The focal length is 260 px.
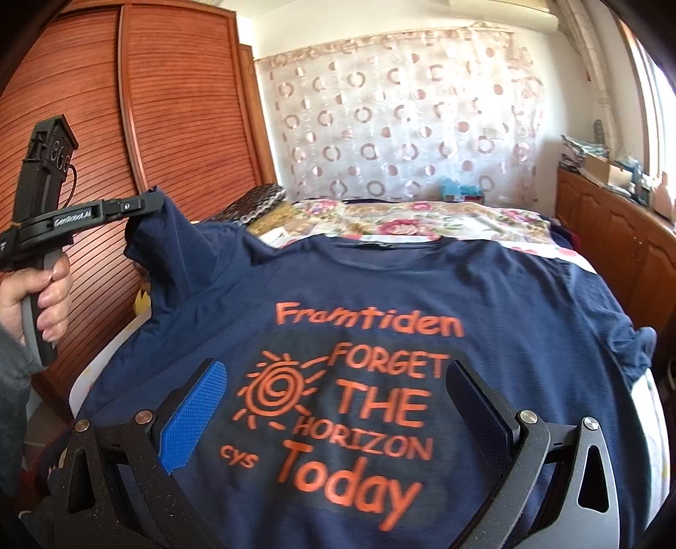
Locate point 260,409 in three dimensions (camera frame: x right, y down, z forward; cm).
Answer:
(-5.9, 9.5, 18.3)

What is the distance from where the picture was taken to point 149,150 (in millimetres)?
647

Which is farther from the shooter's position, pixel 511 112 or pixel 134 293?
pixel 511 112

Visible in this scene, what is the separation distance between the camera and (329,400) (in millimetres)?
183

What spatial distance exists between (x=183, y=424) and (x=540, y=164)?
2175mm

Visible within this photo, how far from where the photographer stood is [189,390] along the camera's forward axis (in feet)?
0.261

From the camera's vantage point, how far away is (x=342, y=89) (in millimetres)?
1533

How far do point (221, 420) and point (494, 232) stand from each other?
111.4 centimetres

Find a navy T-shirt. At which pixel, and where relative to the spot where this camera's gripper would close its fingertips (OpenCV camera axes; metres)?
(380, 295), offset (0.048, -0.028, 0.155)

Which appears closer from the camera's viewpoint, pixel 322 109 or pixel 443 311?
pixel 443 311

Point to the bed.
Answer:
(422, 220)

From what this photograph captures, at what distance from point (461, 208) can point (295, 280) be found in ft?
3.741

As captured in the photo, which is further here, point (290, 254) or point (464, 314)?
point (290, 254)

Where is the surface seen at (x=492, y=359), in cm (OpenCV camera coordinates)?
(12.8, 5.8, 18.0)

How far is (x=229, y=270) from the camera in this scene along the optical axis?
35.3 cm

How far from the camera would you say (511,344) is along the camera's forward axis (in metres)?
0.187

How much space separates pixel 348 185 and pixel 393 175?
0.371 m

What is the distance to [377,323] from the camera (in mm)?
248

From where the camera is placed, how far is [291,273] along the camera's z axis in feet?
1.162
